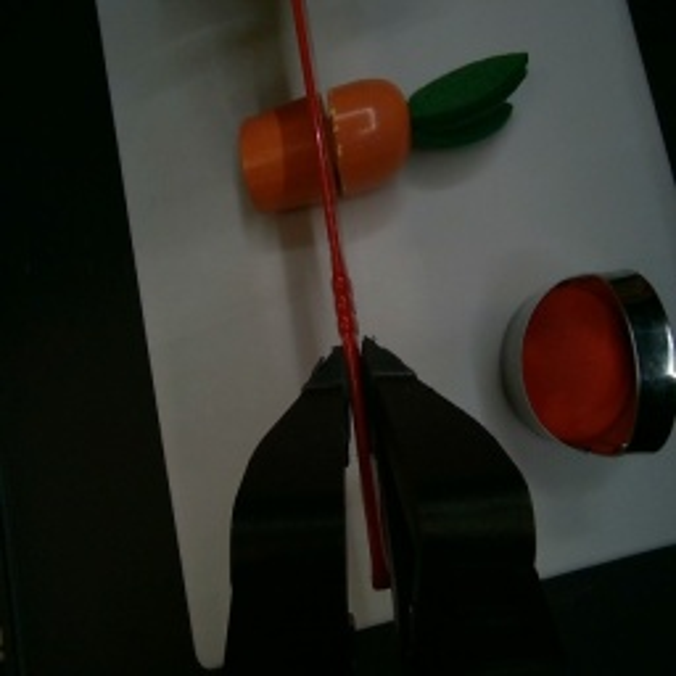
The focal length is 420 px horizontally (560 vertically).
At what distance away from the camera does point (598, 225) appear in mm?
202

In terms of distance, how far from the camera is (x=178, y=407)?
214 mm

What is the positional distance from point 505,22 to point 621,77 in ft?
0.200

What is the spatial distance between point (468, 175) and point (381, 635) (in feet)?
0.568

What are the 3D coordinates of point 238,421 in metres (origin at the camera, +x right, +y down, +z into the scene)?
(-0.051, 0.032, 0.209)

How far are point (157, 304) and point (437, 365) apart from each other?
147 millimetres

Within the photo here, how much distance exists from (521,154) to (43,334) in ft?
0.874

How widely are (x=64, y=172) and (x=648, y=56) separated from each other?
1.035 ft

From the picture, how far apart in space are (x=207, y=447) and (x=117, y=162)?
0.130 metres

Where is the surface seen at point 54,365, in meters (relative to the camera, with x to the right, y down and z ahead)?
(-0.158, 0.012, 0.227)

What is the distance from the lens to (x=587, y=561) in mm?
191

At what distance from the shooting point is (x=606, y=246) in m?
0.201

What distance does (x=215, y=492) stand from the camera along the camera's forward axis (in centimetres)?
20.8

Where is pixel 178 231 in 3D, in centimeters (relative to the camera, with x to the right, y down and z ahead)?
(-8.6, -4.2, 22.0)

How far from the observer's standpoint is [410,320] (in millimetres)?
207

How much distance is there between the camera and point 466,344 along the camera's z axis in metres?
0.203

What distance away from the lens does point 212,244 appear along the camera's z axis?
218 millimetres

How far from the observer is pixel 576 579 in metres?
0.192
